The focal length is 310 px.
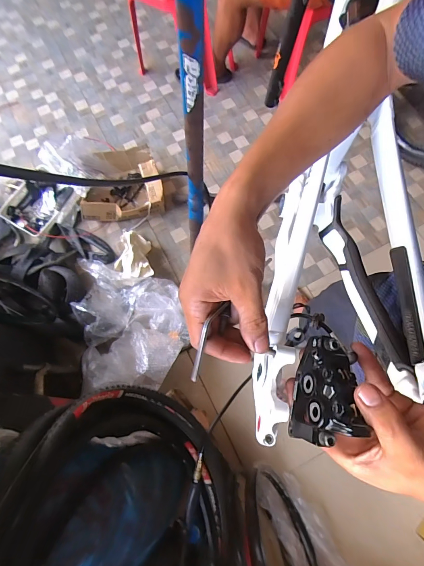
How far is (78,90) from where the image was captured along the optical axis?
1780mm

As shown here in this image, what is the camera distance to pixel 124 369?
115.1cm

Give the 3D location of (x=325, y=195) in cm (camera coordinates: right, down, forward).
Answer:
(21.1, -16.2, 56.8)

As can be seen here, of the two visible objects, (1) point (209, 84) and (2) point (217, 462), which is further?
(1) point (209, 84)

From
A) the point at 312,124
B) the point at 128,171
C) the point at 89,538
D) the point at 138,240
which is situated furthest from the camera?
the point at 128,171

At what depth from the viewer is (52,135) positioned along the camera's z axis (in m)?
1.68

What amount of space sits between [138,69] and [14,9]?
108.2 centimetres

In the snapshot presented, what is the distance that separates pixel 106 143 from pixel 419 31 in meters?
1.68

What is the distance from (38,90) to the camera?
1.76 metres

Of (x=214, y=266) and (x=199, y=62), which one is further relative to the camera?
(x=199, y=62)

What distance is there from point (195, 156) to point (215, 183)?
2.880 ft

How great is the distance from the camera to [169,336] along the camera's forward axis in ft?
4.03

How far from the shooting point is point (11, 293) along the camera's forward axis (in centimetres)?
126.0

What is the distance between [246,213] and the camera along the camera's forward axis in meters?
0.25

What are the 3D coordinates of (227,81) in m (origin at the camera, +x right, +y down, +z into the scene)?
(0.090, -1.137, 1.731)

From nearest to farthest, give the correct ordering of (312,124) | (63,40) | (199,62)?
(312,124) < (199,62) < (63,40)

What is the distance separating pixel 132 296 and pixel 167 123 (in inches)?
39.18

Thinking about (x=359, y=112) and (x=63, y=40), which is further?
(x=63, y=40)

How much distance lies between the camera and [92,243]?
1.43m

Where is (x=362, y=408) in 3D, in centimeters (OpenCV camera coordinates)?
(11.1, 9.2, 22.6)

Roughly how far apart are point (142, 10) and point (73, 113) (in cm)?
78.9

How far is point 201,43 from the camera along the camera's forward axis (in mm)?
464

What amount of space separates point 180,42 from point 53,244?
118.2 cm
